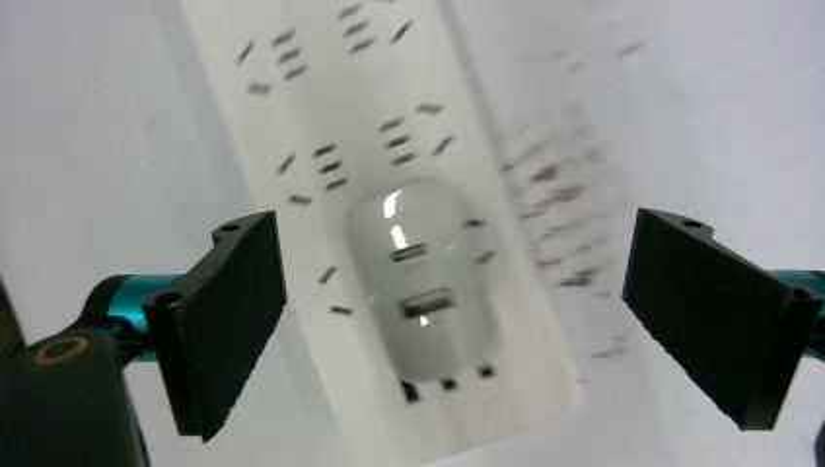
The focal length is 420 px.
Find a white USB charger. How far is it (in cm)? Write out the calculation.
Location: (421, 279)
Endpoints: (396, 187), (460, 369)
Size in pixels = √((460 - 396)² + (369 - 187)²) = 193 px
Physical size ≈ 6.7 cm
Depth = focal length × physical size / size in pixels = 420 × 6.7 / 193 = 14.6 cm
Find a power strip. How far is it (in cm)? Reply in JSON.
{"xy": [351, 146], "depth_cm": 14.8}
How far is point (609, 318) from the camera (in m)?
0.174
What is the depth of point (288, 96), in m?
0.148
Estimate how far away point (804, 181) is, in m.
0.168
